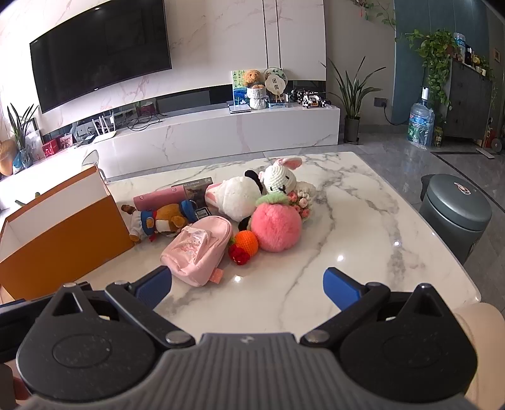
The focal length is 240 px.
Does the fluffy pink peach plush at <276, 224> come in narrower than 2.3 inches? Answer in JSON.

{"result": false}

which direction does the crocheted white rabbit at <277, 177> need to be dragged to reach the orange box at <71, 229>, right or left? Answer in JSON.

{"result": "left"}

If the robot picked up the orange box at <71, 229>, would it need to carry it left or right to reach the fluffy pink peach plush at <276, 224>? Answer in JSON.

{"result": "right"}

